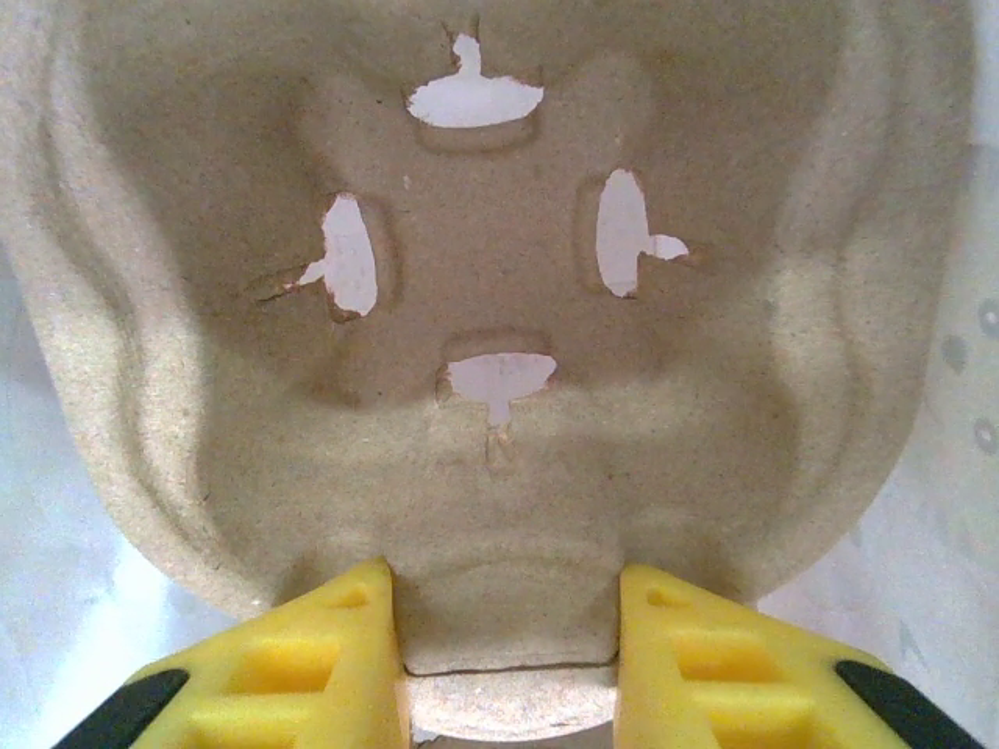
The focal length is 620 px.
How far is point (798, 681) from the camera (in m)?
0.061
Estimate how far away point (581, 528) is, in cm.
9.0
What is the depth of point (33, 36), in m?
0.067
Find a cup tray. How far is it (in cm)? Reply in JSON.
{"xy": [469, 281], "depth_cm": 10.5}
